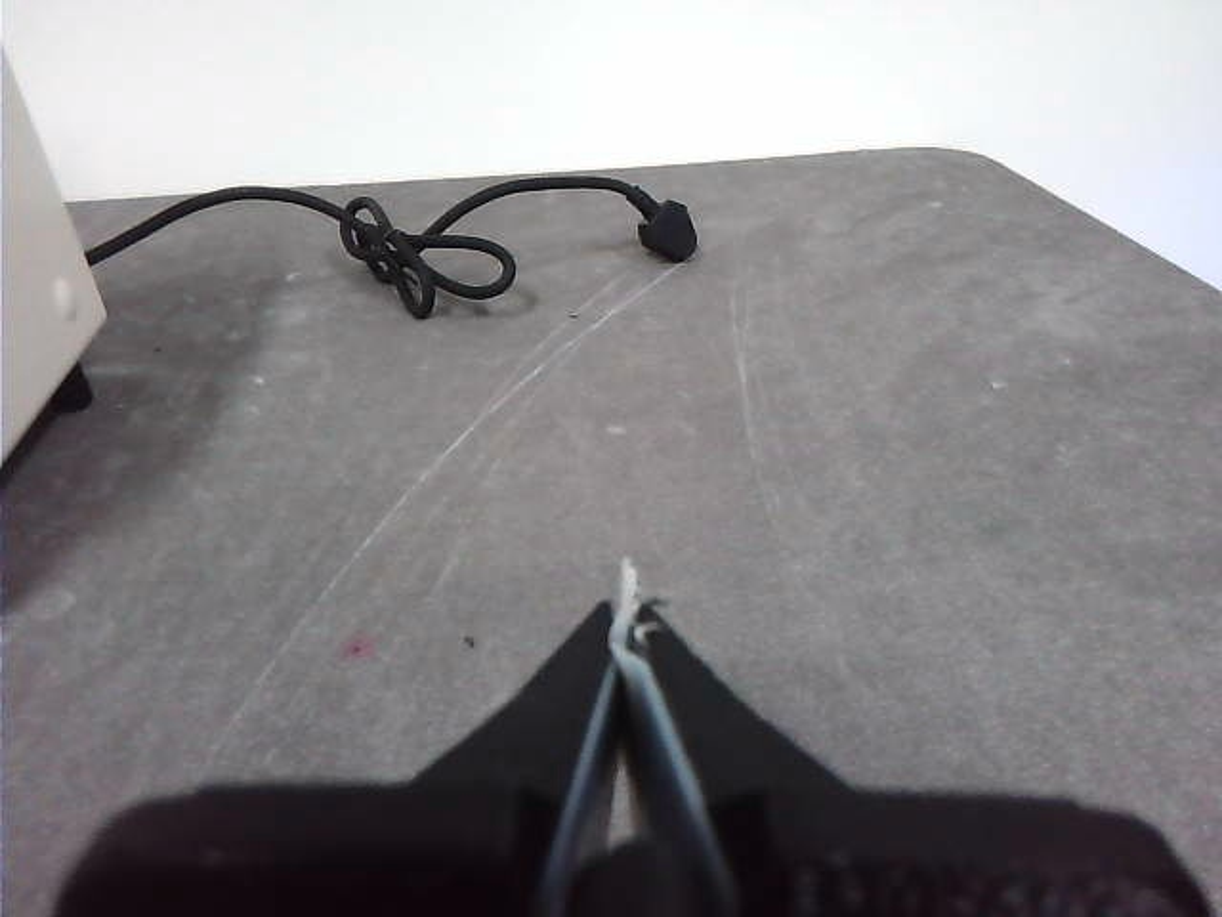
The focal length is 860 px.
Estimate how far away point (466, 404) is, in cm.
41.2
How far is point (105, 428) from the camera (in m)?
0.398
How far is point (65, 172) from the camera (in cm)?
67.8
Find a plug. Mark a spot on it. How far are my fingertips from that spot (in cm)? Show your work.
Where the fingertips would meet: at (625, 622), depth: about 13.4 cm
Plug: at (669, 234), depth: about 54.9 cm
Ahead = object depth - fingertip depth = 54.9 - 13.4 = 41.5 cm
Right of the fingertips: about 2.8 cm
Down from the fingertips: about -16.8 cm
Distance = sqrt(ahead^2 + right^2 + down^2) = sqrt(41.5^2 + 2.8^2 + (-16.8)^2) = 44.9 cm
